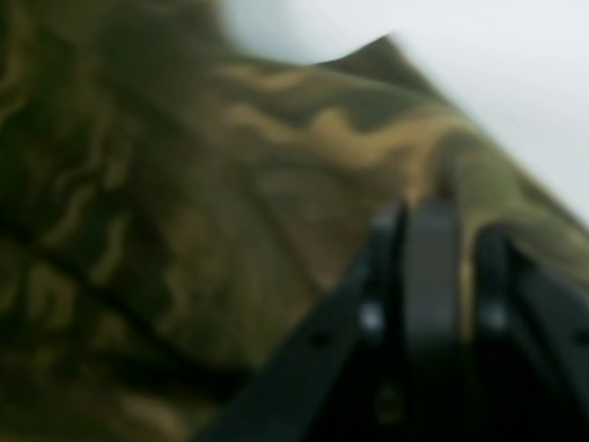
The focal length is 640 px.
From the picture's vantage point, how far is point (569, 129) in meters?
0.25

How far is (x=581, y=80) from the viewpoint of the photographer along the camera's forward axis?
252 millimetres

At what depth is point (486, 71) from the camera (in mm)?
262

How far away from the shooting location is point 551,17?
0.858 ft

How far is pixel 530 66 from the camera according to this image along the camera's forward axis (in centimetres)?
25.9

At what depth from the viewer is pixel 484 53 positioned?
0.26m

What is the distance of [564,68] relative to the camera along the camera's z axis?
0.838ft

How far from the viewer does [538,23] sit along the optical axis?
26.2cm
